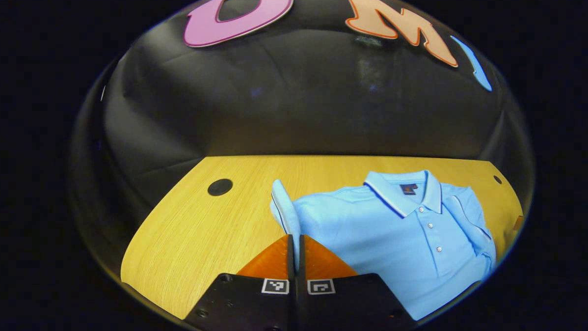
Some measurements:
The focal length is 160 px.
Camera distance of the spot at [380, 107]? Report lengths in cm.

roughly 25.3 cm

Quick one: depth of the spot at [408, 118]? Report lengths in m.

roughly 0.254 m

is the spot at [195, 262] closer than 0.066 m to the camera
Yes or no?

no

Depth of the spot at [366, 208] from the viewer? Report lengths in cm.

roughly 19.6 cm

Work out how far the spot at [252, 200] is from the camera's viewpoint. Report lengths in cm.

roughly 23.2 cm

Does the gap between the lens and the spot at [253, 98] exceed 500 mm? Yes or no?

no

